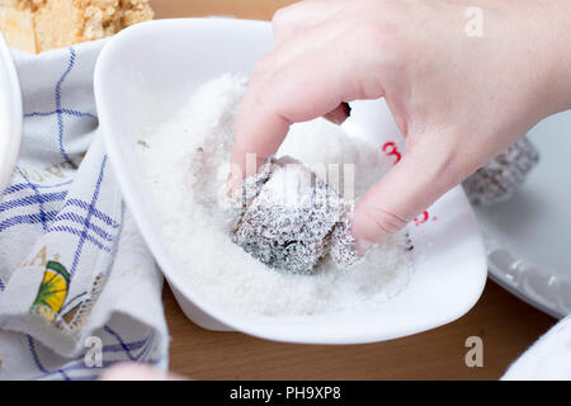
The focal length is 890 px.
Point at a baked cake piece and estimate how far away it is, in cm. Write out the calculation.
Pixel: (293, 218)
Edges: (242, 187), (355, 259)
Size in the image = √((355 − 242)² + (259 − 187)²) = 134 px
True size ≈ 5.4 cm
Distance from the camera = focal length × true size / size in the image = 890 × 5.4 / 134 = 35.9 cm
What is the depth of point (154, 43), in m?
0.39
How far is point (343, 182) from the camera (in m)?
0.40
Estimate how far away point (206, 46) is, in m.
0.40
